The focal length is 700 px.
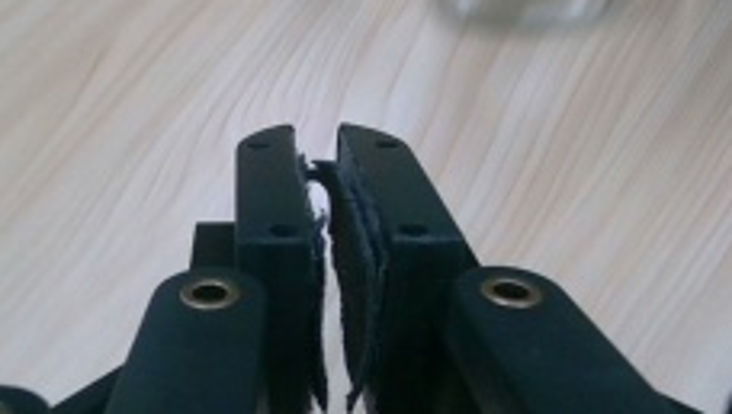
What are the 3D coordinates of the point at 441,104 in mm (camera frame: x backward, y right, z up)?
(-246, 25, 36)

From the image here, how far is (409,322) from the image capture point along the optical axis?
0.086m

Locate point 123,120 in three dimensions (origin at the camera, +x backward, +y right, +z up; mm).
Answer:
(-251, -91, 32)

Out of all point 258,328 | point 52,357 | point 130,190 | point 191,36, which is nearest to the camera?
point 258,328

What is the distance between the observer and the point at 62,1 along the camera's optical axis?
0.944 ft

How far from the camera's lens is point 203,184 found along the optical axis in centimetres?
23.3

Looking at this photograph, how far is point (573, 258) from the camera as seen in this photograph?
0.214 meters

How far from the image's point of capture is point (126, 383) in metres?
0.061

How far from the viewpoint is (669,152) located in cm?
23.2

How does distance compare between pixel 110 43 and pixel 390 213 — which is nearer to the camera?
pixel 390 213

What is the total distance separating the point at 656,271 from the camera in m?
0.210

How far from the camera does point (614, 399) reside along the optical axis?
0.212ft

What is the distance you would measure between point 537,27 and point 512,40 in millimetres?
11

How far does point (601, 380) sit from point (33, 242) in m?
0.207

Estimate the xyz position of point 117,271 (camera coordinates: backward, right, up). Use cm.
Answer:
(-21.7, -8.1, -2.1)

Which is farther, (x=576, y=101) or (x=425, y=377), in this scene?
(x=576, y=101)

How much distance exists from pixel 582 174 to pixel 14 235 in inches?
7.41

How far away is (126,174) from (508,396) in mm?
199

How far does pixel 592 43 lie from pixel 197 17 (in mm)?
150

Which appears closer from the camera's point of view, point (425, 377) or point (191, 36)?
point (425, 377)

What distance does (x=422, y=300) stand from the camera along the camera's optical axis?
3.38 inches

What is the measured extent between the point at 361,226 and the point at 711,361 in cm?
14.0

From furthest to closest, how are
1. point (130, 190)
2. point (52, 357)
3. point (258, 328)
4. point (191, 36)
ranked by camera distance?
1. point (191, 36)
2. point (130, 190)
3. point (52, 357)
4. point (258, 328)
